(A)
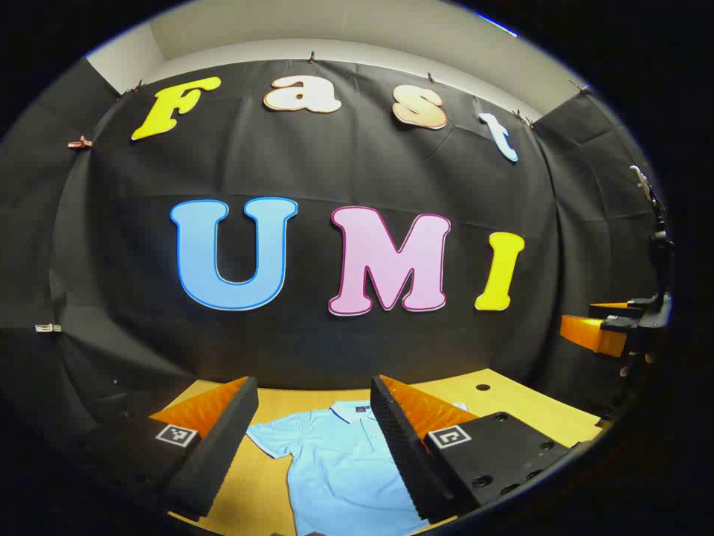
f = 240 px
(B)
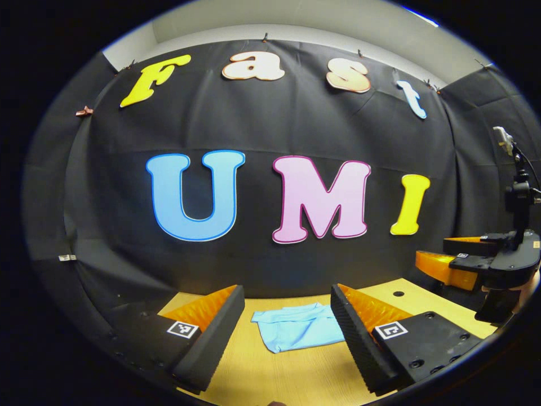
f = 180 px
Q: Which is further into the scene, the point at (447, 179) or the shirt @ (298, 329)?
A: the point at (447, 179)
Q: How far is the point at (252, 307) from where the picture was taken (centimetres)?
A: 59.8 centimeters
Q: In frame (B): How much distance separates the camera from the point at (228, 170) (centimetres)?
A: 53.2 centimeters
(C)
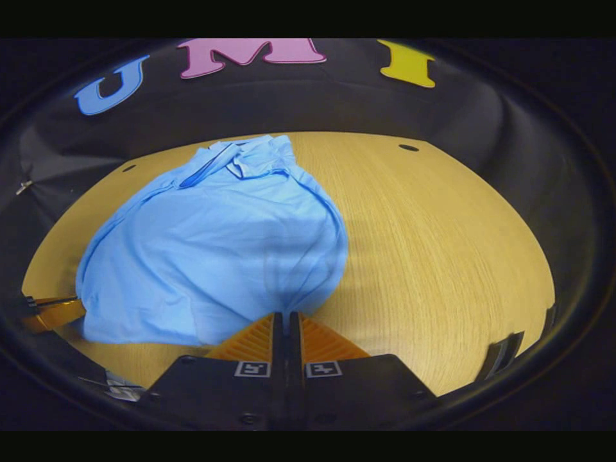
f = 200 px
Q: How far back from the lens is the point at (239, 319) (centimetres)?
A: 14.4 centimeters
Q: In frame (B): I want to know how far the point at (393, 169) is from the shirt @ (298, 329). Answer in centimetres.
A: 73.7 centimeters
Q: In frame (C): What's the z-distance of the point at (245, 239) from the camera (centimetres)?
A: 20.4 centimeters
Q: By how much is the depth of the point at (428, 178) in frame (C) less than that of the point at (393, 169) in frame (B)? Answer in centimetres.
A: 24.7 centimeters
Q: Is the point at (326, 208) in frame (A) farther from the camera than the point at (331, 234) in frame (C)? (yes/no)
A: yes
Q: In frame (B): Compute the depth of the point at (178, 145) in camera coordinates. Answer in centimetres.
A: 51.0 centimeters
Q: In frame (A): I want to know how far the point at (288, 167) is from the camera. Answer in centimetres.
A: 55.5 centimeters
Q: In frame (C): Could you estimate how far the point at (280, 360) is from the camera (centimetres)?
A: 7.2 centimeters
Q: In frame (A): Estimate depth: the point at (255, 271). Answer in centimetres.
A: 54.0 centimeters
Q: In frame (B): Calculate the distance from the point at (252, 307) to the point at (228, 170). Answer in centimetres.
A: 56.8 centimeters
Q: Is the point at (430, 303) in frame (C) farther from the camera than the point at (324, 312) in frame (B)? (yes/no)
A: no
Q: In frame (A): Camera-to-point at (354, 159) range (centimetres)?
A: 59.6 centimeters
